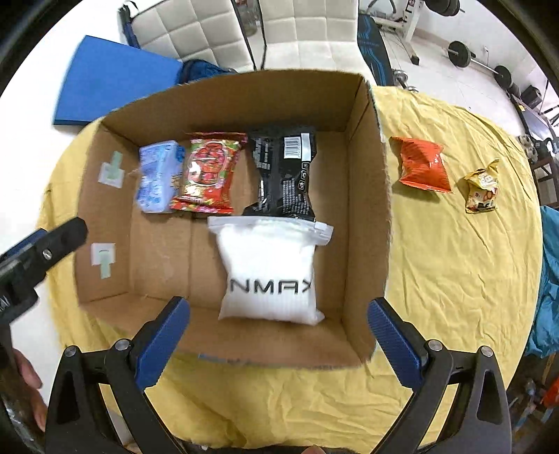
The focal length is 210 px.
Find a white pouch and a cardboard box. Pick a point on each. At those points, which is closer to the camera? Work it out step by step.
White pouch: at (266, 254), depth ≈ 18.8 cm
Cardboard box: at (161, 256), depth ≈ 25.7 cm
Comparison: 18.8 < 25.7
Closer: white pouch
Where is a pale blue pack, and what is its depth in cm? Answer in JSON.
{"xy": [161, 160], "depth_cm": 22.0}
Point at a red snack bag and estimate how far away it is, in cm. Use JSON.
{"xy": [423, 170], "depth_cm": 20.3}
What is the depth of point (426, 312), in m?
0.216
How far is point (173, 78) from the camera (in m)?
0.511
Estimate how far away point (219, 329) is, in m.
0.192
